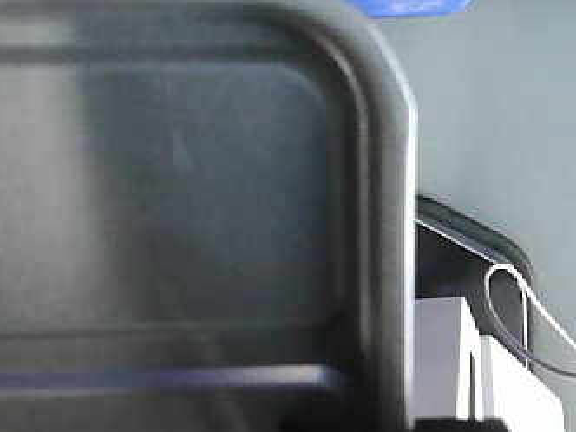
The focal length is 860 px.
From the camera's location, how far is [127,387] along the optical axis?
13.6cm

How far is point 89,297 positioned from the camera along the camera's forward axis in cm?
13.4

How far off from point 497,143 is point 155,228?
3.148 feet

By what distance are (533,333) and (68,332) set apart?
1.06 metres

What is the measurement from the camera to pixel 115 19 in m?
0.12

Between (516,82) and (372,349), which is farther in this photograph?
(516,82)

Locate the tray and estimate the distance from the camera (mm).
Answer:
(87, 188), 127 mm

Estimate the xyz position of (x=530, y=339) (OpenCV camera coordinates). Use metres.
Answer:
(0.324, 0.165, 1.109)

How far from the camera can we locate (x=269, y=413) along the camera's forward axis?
131 millimetres

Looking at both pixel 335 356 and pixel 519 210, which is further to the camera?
pixel 519 210

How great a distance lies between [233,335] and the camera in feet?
0.43

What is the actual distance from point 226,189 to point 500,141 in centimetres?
95.8

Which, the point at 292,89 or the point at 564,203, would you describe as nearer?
the point at 292,89

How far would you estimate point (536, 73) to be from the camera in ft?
3.31

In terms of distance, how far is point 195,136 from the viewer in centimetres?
12.4

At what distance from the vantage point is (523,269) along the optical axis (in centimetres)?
115.2

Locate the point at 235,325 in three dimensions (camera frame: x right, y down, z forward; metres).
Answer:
(-0.008, 0.017, 0.131)
